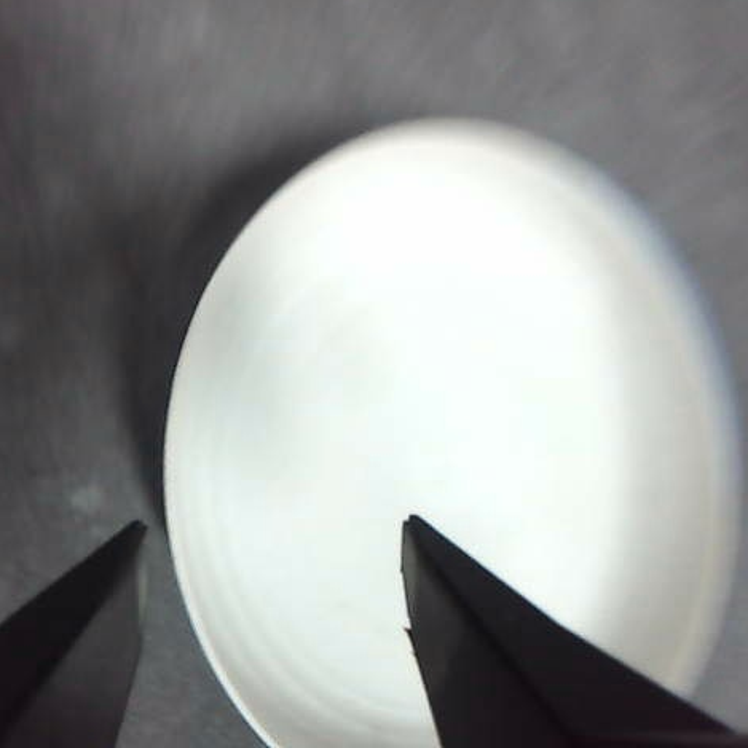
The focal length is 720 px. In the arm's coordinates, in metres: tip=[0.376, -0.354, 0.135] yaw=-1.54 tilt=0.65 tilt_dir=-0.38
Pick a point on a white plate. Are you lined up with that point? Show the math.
White plate: at (448, 332)
Spot straight below the gripper: (194, 538)
Gap right in the picture ≈ 0.092 m
Gap up in the picture ≈ 0.070 m
Picture right, in the arm's axes = (cos(yaw), sin(yaw)) = (cos(-1.54), sin(-1.54)) = (0.031, -1.000)
Picture up, in the arm's axes = (-sin(yaw), cos(yaw)) = (1.000, 0.031)
Move = gap right × picture right + gap up × picture up = 0.092 × (0.031, -1.000) + 0.070 × (1.000, 0.031) = (0.073, -0.090) m
New position = tip + move = (0.376, -0.354) + (0.073, -0.090) = (0.449, -0.444) m
Distance to move = √(0.073² + (-0.090)²) = 0.116 m
Lined up (within 0.02 m)? 0.116 ≥ 0.02, so no
